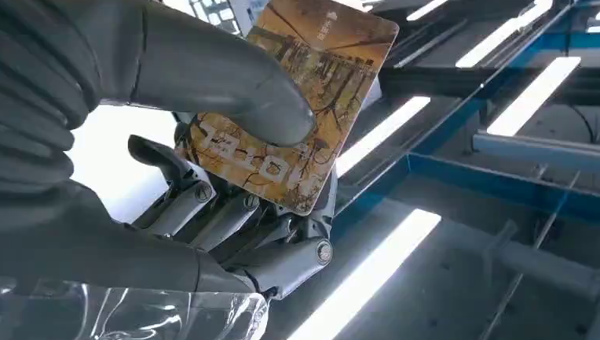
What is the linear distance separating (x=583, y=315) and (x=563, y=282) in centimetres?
18.8

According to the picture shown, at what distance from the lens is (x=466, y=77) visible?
362.7cm

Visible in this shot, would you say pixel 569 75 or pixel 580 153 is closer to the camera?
pixel 580 153

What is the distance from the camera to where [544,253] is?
1.86 metres

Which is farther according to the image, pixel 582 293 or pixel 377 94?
pixel 377 94

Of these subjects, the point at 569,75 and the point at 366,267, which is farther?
the point at 569,75

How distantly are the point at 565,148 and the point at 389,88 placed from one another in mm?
2422

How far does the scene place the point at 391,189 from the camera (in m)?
2.63

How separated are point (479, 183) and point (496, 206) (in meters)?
0.19

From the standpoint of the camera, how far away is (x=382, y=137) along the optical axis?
313.6cm

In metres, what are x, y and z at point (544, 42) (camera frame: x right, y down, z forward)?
(2.796, -1.451, 3.813)

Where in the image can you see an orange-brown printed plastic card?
(341, 83)

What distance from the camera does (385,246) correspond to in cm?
204.3

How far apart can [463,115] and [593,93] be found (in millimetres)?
1127

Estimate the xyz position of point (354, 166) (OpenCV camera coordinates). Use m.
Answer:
(0.499, -0.031, 3.097)

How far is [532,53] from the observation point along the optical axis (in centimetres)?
374.5

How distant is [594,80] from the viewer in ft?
9.81

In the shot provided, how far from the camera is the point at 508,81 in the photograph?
3.50 metres
